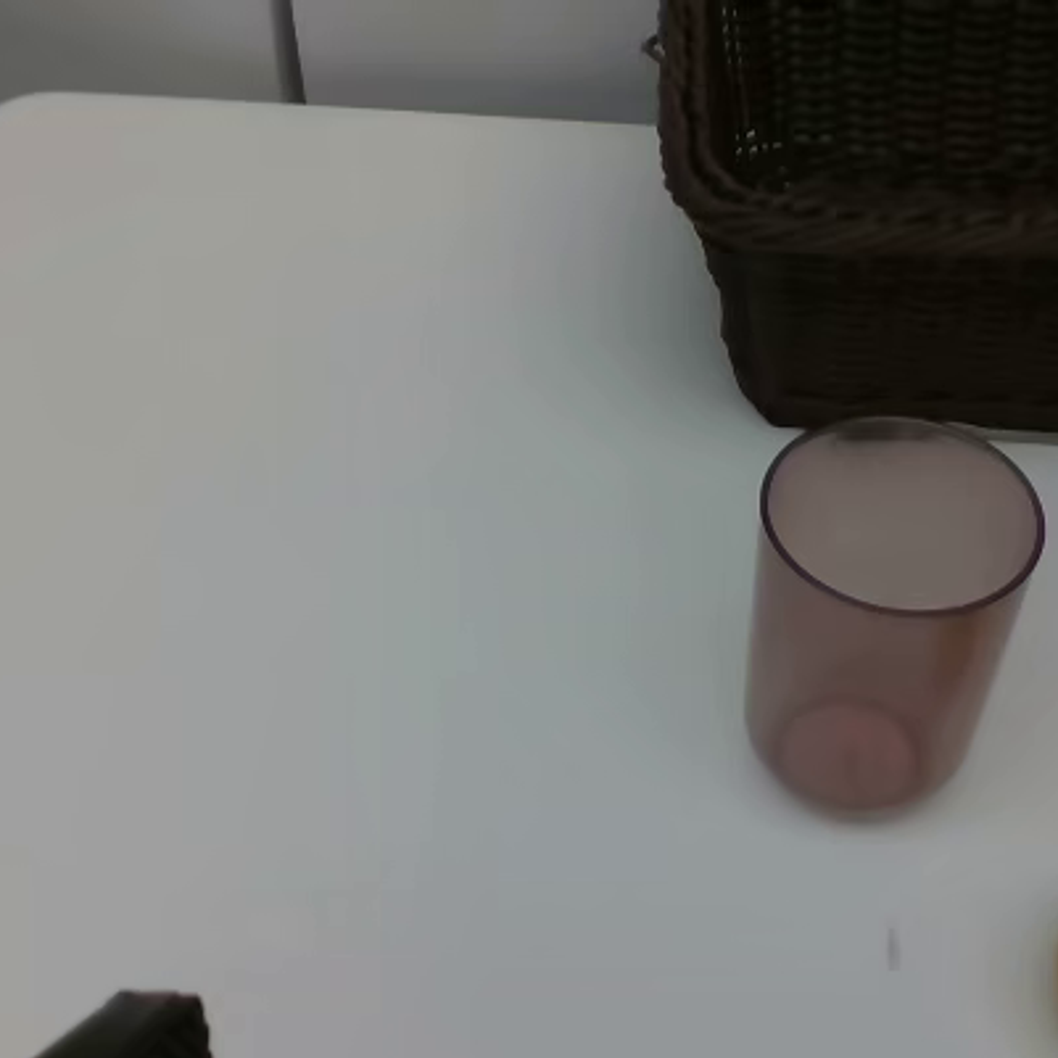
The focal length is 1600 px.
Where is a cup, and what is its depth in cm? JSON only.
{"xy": [898, 526], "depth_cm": 43.6}
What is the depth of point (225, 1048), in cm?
40.4
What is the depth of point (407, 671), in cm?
48.6
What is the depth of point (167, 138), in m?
0.661
